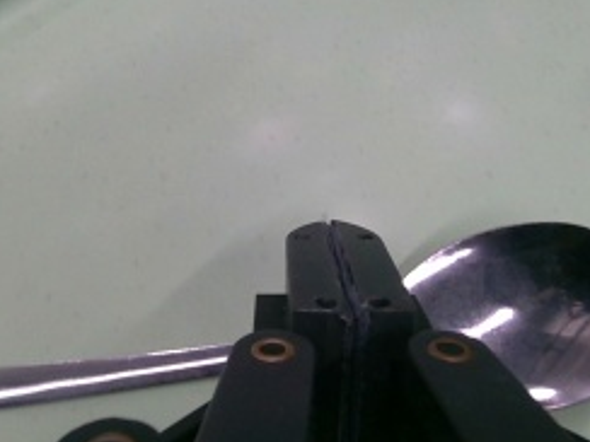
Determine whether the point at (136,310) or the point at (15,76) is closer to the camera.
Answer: The point at (136,310).
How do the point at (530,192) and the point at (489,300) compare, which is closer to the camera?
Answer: The point at (489,300).
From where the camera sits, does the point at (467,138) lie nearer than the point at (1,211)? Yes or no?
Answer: No.
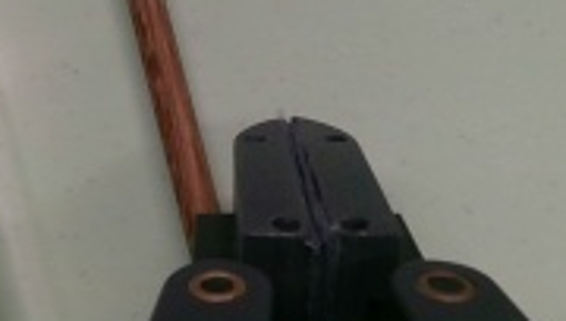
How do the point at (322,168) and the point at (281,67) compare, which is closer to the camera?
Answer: The point at (322,168).
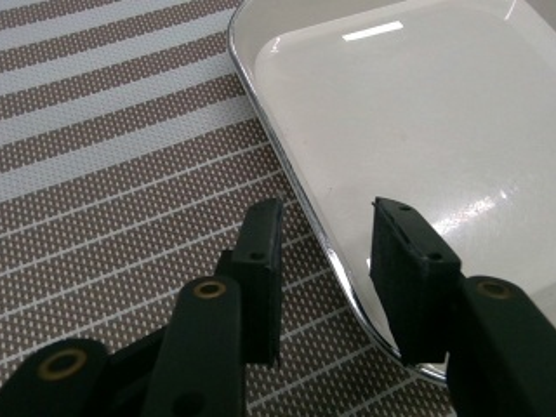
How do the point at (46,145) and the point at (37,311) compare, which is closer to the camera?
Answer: The point at (37,311).
